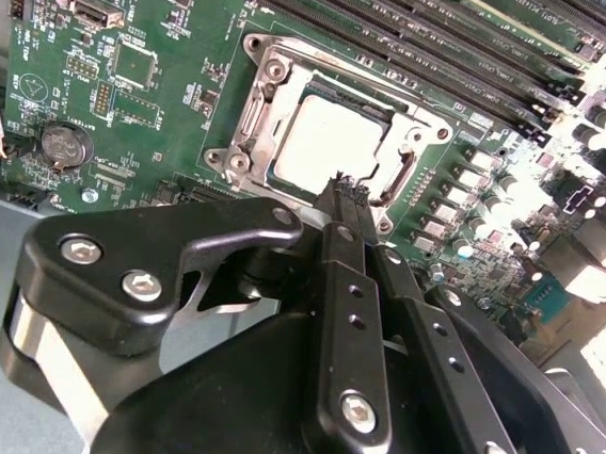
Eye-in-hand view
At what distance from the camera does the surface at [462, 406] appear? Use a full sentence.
Seen from the camera, the surface at [462, 406] lies at a depth of 71 mm.

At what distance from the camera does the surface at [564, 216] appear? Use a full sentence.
Seen from the camera, the surface at [564, 216] lies at a depth of 219 mm.

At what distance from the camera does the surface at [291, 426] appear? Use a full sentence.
Seen from the camera, the surface at [291, 426] lies at a depth of 64 mm.

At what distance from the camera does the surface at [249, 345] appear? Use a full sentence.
Seen from the camera, the surface at [249, 345] lies at a depth of 75 mm.

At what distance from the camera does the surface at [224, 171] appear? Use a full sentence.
Seen from the camera, the surface at [224, 171] lies at a depth of 207 mm.

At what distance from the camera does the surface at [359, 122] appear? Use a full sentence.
Seen from the camera, the surface at [359, 122] lies at a depth of 187 mm.

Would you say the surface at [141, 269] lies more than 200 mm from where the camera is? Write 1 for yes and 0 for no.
0

